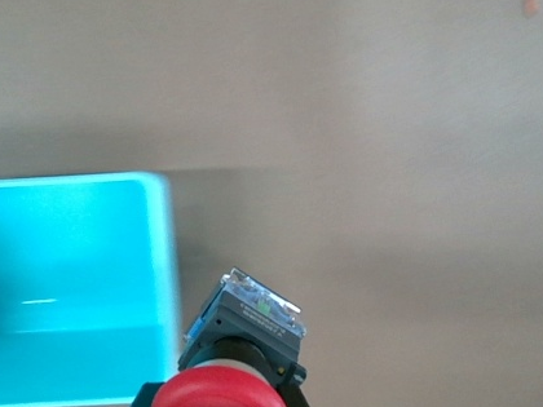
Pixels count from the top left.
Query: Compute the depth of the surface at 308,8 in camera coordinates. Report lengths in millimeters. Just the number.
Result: 275
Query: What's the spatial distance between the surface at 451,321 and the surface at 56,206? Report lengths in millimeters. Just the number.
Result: 248
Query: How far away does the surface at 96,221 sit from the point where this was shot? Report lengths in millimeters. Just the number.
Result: 287
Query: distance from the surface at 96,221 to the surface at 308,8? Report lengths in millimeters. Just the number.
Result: 168
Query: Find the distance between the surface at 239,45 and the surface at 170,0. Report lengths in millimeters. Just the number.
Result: 44
